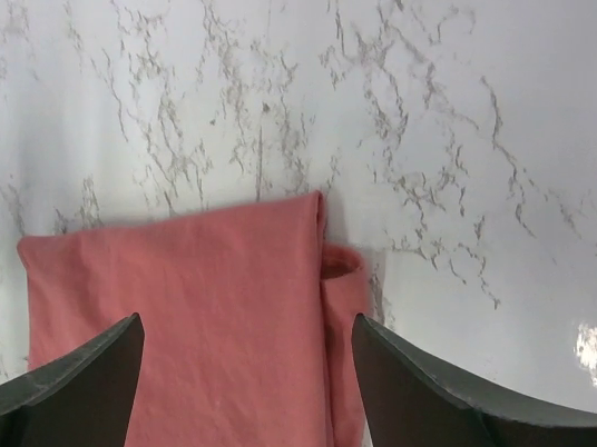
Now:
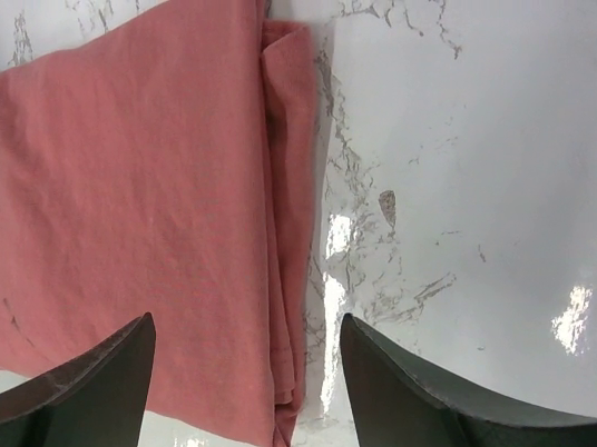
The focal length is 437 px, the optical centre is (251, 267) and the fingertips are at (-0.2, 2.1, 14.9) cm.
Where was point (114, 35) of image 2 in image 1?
[182, 226]
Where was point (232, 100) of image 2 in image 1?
[296, 323]
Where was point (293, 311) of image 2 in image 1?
out of view
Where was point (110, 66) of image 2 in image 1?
[180, 259]
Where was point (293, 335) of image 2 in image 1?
out of view
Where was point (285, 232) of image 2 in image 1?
[341, 430]
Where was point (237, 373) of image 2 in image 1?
out of view
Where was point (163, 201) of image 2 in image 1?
[229, 389]
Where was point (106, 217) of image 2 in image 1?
[174, 391]
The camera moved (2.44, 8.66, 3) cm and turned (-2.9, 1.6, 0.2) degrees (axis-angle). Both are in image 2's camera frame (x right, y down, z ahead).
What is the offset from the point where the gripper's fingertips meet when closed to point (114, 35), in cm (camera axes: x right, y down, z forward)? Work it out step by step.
In image 1: (182, 226)
Lens distortion: small
With the camera's turn undone = (182, 226) rotated by (2.9, -1.6, -0.2) degrees = (169, 204)
Shift in y = 204 - 35 = 169 px
Pixels from centre = 204 - 267 = -63 px
Depth = (focal length * move down - pixels from centre * move ahead) / shift = (437 * 8.66 - (-63) * 3) / 169 = (3784.42 - (-189)) / 169 = 3973.42 / 169 = 23.5 cm
Right of the camera: about -7.5 cm
Down from the camera: about -12.7 cm
Offset = (right, down, depth) - fingertips = (-7.5, -12.7, 23.5) - (-0.2, 2.1, 14.9) = (-7.3, -14.8, 8.6) cm
If I closed now, would that point be between the fingertips? no
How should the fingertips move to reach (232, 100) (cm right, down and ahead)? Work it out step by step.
In image 1: (296, 323)
Lens distortion: small
With the camera's turn undone = (296, 323) rotated by (2.9, -1.6, -0.2) degrees = (284, 300)
Shift in y = 300 - 100 = 200 px
Pixels from centre = 300 - 267 = 33 px
Depth = (focal length * move down - pixels from centre * move ahead) / shift = (437 * 8.66 - 33 * 3) / 200 = (3784.42 - 99) / 200 = 3685.42 / 200 = 18.4 cm
Right of the camera = (x - centre x) * depth / focal length = (232 - 251) * 18.4 / 437 = -0.8 cm
Down from the camera = (y - centre y) * depth / focal length = (100 - 267) * 18.4 / 437 = -7.0 cm
Offset = (right, down, depth) - fingertips = (-0.8, -7.0, 18.4) - (-0.2, 2.1, 14.9) = (-0.6, -9.1, 3.5) cm
If I closed now, would that point be between the fingertips? no
